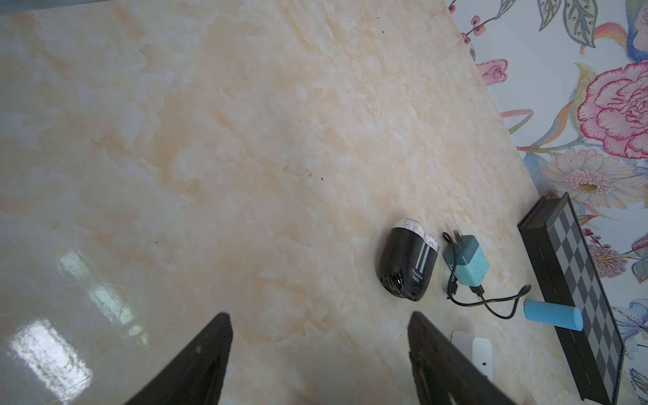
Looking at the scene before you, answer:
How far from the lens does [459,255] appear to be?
0.893 ft

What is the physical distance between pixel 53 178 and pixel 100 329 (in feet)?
0.28

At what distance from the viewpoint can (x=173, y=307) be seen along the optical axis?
0.488ft

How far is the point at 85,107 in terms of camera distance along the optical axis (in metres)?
0.15

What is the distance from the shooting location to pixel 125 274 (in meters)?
0.14

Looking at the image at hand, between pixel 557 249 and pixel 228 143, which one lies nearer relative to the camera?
pixel 228 143

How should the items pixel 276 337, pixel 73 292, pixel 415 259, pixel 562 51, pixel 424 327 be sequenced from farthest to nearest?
pixel 562 51 > pixel 415 259 > pixel 276 337 > pixel 73 292 > pixel 424 327

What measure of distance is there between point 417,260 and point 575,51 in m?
0.45

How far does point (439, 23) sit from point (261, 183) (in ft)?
1.42

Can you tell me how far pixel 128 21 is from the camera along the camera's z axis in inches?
6.53

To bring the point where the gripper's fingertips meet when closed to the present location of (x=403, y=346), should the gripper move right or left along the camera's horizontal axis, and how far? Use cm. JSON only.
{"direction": "right", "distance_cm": 8.5}

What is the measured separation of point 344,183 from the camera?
0.23 metres

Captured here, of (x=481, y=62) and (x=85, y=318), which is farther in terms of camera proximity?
(x=481, y=62)

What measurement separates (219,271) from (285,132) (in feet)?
0.41

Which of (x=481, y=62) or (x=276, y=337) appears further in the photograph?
(x=481, y=62)

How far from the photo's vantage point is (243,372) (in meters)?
0.16

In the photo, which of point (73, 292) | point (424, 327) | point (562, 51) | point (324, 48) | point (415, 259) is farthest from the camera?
point (562, 51)

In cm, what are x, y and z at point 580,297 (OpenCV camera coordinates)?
(44.4, 16.1, 38.9)

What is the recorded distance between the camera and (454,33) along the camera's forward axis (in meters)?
0.42

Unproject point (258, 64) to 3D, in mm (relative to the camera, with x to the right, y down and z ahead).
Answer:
(-58, -116, 211)

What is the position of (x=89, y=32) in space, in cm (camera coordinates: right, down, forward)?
(-15.7, -10.5, 15.3)

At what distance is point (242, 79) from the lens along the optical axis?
20.1cm

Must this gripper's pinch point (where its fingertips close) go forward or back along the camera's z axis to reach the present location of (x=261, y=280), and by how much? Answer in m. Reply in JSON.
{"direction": "forward", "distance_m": 0.083}

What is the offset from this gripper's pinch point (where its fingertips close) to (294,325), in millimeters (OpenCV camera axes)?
(-22, 46, 89)

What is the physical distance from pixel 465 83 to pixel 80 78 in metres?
0.50

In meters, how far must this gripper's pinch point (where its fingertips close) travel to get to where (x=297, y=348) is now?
0.11

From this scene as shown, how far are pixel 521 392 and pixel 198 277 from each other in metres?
0.45
